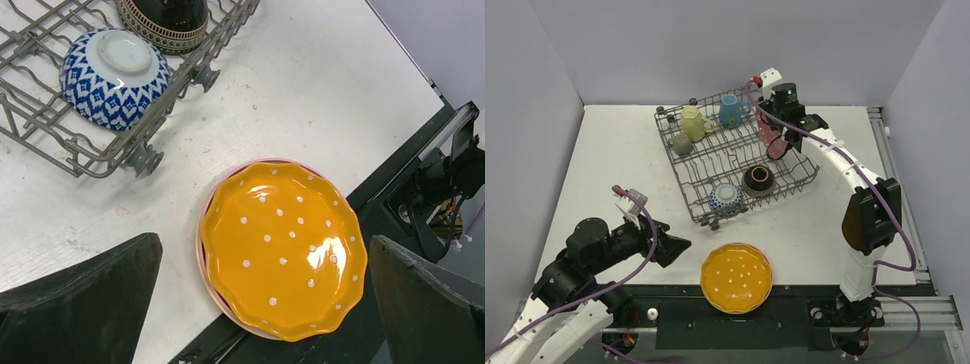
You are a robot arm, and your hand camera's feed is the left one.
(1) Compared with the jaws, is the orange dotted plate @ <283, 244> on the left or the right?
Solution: Right
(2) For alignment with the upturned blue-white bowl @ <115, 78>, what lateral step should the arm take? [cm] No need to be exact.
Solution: Left by 15 centimeters
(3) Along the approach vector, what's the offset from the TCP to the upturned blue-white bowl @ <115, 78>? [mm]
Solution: 225 millimeters
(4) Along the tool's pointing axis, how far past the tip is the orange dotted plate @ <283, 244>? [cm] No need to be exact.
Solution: 13 centimeters
